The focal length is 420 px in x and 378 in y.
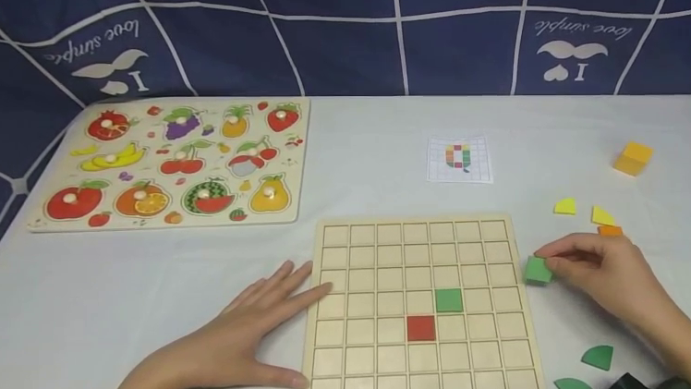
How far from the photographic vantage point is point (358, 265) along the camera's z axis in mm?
455

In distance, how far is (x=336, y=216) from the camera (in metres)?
0.498

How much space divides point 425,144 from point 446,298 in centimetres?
23.5

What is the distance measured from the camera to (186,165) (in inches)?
22.52

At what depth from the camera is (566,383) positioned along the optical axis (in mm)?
352

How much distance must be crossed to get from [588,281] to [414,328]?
6.66 inches

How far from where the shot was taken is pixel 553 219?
45.8 centimetres

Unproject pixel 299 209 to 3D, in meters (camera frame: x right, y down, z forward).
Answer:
(-0.052, 0.020, 0.511)

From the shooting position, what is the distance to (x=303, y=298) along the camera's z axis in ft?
1.397

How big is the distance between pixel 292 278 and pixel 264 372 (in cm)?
10.3

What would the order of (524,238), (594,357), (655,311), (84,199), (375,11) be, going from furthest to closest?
(84,199) → (375,11) → (524,238) → (594,357) → (655,311)

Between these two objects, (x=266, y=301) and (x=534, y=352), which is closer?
(x=534, y=352)

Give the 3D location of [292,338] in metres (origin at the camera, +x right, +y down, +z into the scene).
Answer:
(-0.049, 0.154, 0.415)

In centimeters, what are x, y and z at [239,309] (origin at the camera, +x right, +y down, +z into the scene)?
(-9.9, 12.1, 42.1)

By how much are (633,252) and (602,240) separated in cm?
2.7

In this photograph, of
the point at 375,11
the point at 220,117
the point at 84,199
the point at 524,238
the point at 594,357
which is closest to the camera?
the point at 594,357

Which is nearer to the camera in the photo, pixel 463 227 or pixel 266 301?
pixel 266 301

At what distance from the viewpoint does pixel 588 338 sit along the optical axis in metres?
0.370

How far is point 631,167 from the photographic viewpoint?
47.4 centimetres

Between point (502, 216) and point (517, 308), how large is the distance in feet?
0.392

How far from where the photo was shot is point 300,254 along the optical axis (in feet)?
1.546

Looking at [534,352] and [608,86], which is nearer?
[534,352]

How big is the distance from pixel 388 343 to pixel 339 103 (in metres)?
0.373
